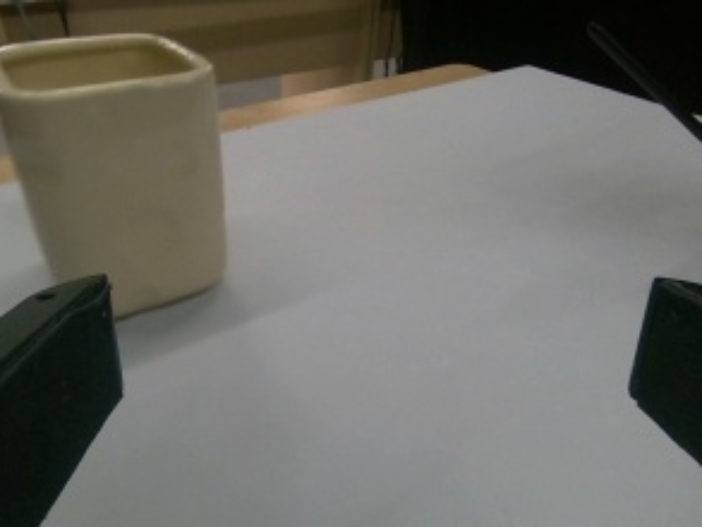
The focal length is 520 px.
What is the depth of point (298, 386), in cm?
22.4
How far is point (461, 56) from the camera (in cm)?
141.3
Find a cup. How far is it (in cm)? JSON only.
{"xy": [113, 168], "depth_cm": 20.0}
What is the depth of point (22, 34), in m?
1.302
